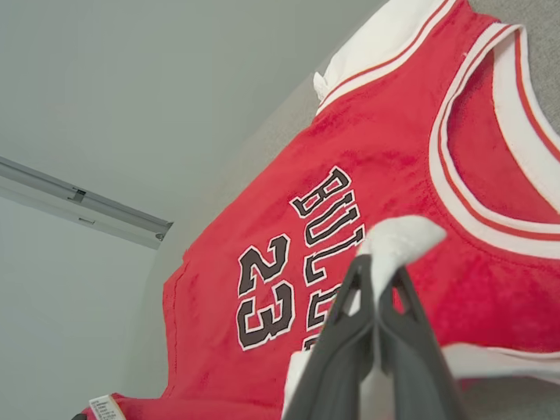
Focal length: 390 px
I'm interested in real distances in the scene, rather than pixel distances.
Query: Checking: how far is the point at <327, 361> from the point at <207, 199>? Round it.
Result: 22 inches.
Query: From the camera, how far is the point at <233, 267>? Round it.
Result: 16 inches.
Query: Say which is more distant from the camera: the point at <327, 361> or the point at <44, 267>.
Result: The point at <44, 267>.
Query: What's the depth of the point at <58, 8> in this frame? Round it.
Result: 33 inches.
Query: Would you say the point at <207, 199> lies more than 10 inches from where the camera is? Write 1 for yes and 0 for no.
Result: 1
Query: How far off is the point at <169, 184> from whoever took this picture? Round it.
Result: 48 inches.
